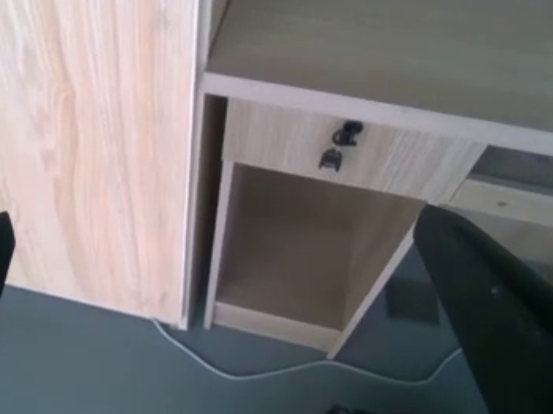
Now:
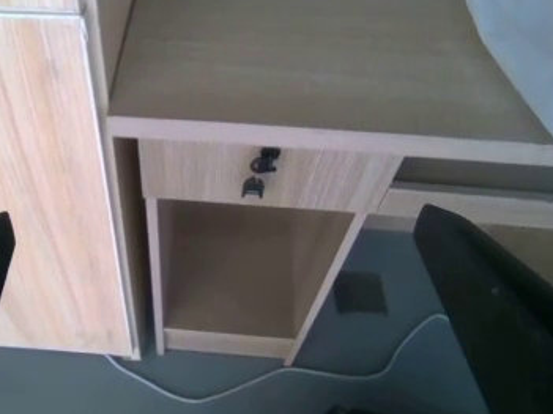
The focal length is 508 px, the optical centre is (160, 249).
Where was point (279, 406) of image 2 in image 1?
[317, 397]
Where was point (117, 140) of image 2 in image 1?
[208, 98]
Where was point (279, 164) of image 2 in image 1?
[360, 139]
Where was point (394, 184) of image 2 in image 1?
[472, 176]
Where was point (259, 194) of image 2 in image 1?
[335, 167]
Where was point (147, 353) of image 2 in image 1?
[194, 324]
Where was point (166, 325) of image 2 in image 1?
[218, 298]
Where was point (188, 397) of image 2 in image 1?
[227, 373]
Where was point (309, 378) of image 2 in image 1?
[349, 375]
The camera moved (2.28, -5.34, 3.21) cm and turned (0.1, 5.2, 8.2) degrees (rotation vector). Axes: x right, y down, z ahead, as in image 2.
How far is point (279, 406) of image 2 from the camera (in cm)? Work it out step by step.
Same point in image 1: (317, 397)
Lens distortion: small
Without the rotation = (317, 397) rotated by (-0.1, -5.2, -8.2) degrees = (287, 374)
Parallax in y = 374 - 406 = -32 px
Pixels from centre = 374 - 249 = 125 px
Depth = (focal length * move down - pixels from centre * move ahead) / parallax = (508 * (-5.34) - 125 * 3.21) / (-32) = (-2712.72 - 401.25) / (-32) = -3113.97 / (-32) = 97.3 cm
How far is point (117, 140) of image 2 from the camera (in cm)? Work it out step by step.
Same point in image 1: (208, 98)
Lens distortion: small
Without the rotation = (208, 98) rotated by (-0.1, -5.2, -8.2) degrees = (140, 97)
Parallax in y = 97 - 140 = -43 px
Pixels from centre = 97 - 249 = -152 px
Depth = (focal length * move down - pixels from centre * move ahead) / parallax = (508 * (-5.34) - (-152) * 3.21) / (-43) = (-2712.72 - (-487.92)) / (-43) = -2224.8 / (-43) = 51.7 cm
